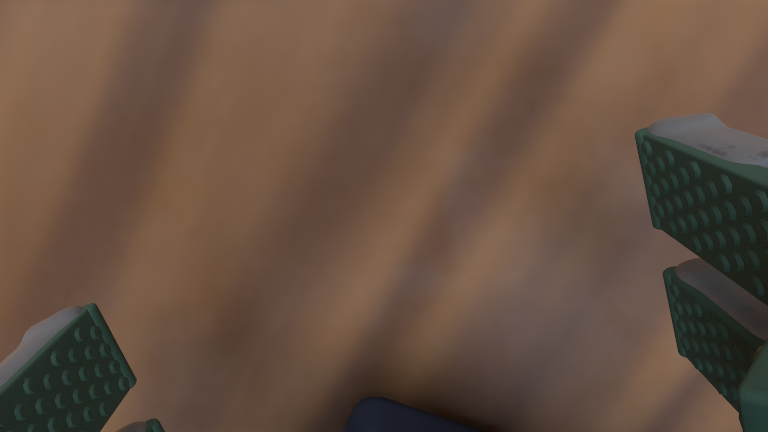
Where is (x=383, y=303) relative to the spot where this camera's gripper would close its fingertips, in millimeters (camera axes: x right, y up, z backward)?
(-2, -1, -41)

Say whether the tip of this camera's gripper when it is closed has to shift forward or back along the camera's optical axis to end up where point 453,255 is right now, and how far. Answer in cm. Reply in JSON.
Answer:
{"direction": "forward", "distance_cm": 3.7}

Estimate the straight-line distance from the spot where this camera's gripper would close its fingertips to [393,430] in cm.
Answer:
4.6

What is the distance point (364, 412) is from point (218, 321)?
0.158 ft

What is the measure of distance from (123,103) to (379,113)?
0.210 feet

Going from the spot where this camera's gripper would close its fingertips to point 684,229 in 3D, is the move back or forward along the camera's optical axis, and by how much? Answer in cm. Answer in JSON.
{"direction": "back", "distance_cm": 2.2}

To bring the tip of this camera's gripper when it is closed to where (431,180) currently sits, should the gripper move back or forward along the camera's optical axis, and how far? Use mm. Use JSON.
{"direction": "forward", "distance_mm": 30}

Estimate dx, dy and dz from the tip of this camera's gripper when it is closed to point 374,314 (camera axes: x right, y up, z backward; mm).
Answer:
(-4, -4, -42)

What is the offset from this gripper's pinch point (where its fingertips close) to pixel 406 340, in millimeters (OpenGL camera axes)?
(5, -12, -45)

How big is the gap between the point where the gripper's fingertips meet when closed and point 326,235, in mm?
43

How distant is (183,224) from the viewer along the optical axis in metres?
0.161

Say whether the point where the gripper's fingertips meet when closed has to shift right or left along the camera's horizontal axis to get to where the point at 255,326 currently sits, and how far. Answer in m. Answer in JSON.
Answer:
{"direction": "left", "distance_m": 0.038}

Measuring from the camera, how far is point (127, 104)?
0.151 m

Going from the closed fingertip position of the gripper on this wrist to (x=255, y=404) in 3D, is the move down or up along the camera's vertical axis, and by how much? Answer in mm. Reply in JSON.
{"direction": "down", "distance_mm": 33}

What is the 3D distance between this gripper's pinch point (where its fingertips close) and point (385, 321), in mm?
43

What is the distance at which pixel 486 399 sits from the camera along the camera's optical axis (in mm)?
178

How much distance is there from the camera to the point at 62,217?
0.525ft

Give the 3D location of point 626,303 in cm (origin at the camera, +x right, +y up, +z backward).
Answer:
(6.8, -2.4, -16.8)

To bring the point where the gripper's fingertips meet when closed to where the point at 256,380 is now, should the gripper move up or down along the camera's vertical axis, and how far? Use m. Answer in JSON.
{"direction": "down", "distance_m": 0.025}

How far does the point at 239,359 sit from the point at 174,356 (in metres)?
0.019
